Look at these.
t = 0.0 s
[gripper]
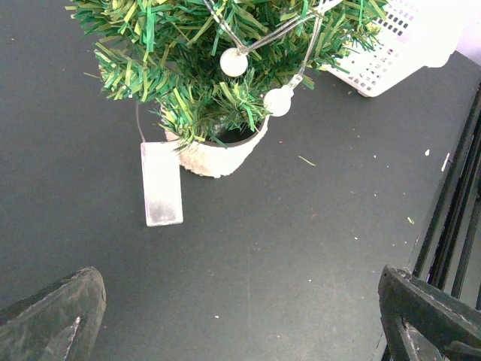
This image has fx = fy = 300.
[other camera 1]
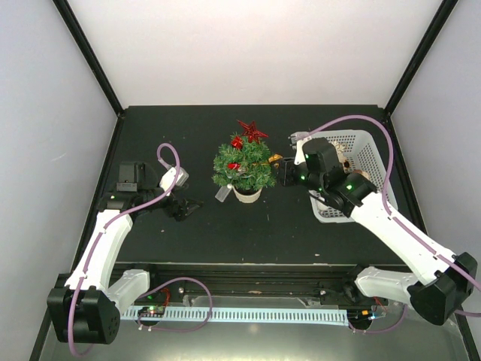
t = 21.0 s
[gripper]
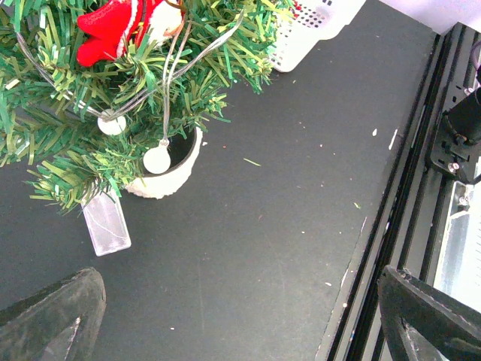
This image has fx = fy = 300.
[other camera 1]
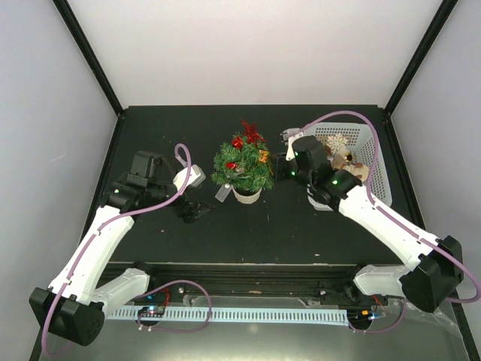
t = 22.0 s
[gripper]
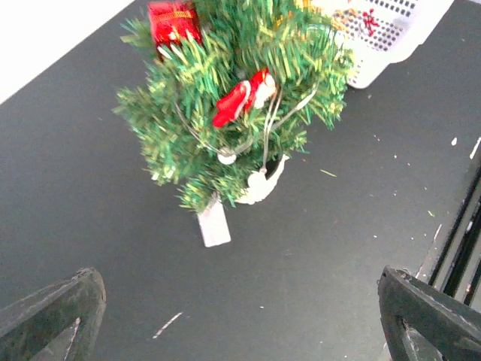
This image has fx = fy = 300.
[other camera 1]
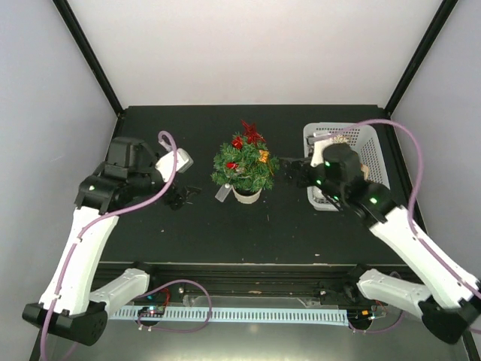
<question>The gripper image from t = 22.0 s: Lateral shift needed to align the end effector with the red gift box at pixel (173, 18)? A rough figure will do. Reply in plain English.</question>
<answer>Looks like 5 centimeters left.</answer>
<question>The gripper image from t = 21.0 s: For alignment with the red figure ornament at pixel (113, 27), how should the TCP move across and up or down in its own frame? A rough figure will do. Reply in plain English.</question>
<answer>6 centimeters left and 8 centimeters up.</answer>
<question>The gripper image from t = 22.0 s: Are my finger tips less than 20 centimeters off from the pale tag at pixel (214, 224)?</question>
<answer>No.</answer>
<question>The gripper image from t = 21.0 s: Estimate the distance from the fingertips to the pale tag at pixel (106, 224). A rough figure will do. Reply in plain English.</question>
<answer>Approximately 23 centimeters.</answer>
